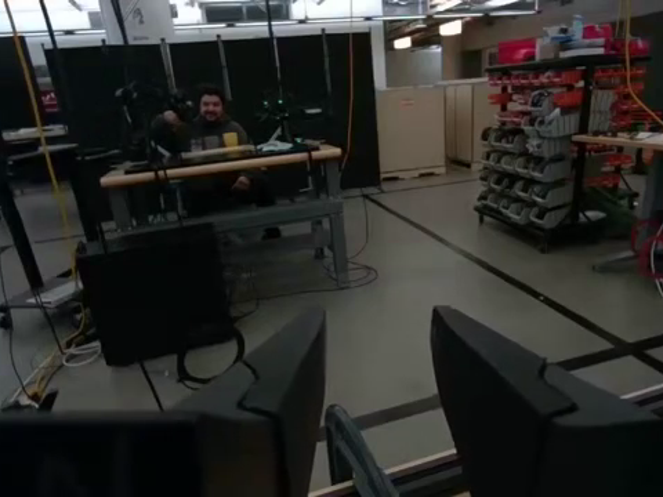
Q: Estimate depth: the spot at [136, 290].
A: 217.8 cm
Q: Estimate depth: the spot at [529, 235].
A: 347.0 cm
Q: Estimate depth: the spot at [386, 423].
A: 176.8 cm
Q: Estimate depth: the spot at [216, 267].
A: 226.7 cm
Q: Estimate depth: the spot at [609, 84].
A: 281.0 cm
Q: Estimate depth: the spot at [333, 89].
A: 482.2 cm
